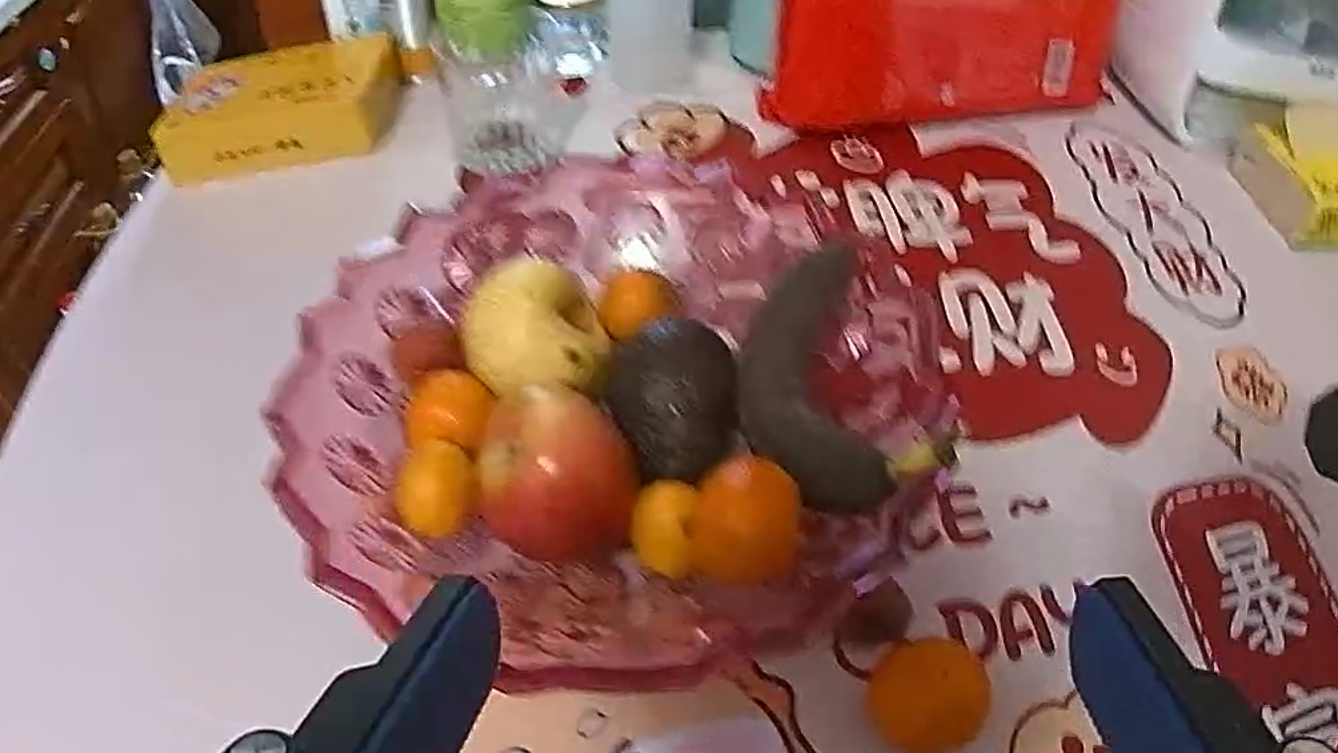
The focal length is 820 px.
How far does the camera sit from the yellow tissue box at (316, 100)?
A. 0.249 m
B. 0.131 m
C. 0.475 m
C.
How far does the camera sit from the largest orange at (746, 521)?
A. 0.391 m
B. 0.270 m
B.
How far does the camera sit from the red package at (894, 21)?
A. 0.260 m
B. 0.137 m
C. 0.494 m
C.
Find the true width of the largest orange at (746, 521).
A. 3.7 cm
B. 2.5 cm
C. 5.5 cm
A.
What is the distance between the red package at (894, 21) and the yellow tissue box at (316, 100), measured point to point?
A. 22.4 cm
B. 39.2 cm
B.
